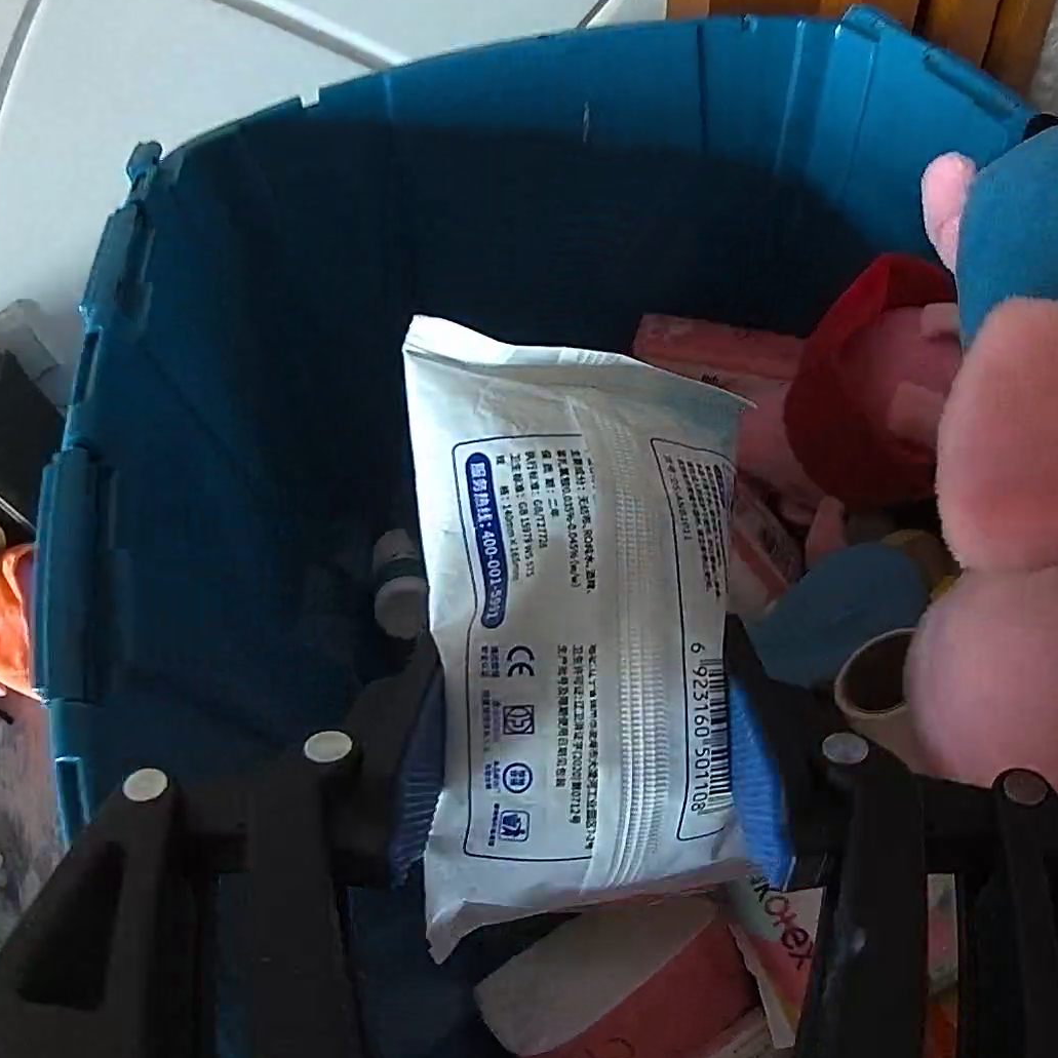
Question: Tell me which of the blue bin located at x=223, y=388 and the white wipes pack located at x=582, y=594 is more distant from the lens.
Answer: The blue bin.

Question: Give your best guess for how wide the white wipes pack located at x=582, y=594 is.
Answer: 1.9 in.

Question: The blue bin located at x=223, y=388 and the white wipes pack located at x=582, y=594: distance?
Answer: 7.4 in.

